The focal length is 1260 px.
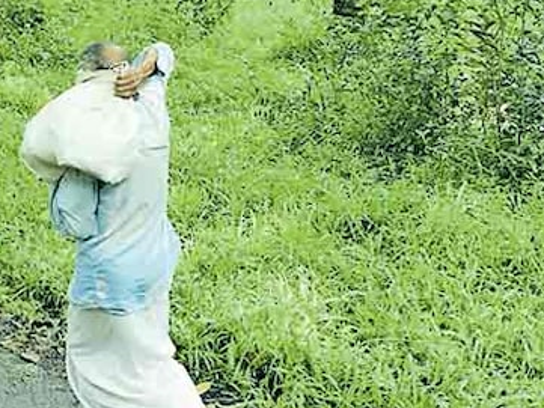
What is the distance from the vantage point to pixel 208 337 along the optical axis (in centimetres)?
598

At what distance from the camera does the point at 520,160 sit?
26.5 ft

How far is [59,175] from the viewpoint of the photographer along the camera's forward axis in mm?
4363

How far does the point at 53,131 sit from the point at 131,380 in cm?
96

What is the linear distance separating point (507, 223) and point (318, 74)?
371 cm

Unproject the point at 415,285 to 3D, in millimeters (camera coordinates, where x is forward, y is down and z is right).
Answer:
(6465, 410, 716)

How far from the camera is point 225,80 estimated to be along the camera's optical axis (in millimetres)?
11626

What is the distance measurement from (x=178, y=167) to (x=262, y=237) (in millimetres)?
1652

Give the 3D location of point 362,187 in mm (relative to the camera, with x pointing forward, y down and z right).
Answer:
(7957, -105, 559)

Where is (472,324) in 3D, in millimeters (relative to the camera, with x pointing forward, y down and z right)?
(5958, 557, 921)

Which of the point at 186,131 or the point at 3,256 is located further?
the point at 186,131

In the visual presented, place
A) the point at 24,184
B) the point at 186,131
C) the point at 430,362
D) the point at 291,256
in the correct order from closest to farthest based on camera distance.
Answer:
the point at 430,362 → the point at 291,256 → the point at 24,184 → the point at 186,131

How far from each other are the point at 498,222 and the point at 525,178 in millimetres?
968

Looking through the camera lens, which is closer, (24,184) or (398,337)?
(398,337)

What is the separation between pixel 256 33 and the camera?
1450 cm

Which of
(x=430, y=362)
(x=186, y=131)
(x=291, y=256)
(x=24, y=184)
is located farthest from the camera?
(x=186, y=131)

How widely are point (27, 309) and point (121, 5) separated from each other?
9368mm

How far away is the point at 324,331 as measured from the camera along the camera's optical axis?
5943 mm

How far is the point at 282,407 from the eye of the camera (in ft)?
17.8

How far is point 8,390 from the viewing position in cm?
558

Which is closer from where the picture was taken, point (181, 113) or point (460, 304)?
point (460, 304)

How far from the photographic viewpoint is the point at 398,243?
23.1ft

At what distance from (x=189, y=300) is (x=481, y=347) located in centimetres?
147
